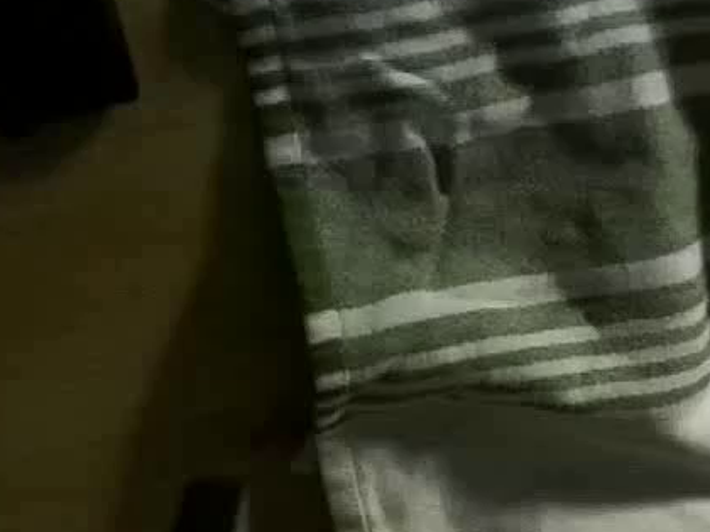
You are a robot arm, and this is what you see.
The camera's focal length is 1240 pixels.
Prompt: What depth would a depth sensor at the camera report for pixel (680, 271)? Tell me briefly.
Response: About 48.5 cm from the camera.

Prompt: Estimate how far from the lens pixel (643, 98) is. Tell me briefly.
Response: 48.1 cm.

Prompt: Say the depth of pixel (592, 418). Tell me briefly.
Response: Around 48.7 cm.

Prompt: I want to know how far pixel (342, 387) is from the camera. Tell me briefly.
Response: Depth: 45.9 cm.

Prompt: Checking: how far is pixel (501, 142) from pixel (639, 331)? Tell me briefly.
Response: Roughly 9.2 cm.

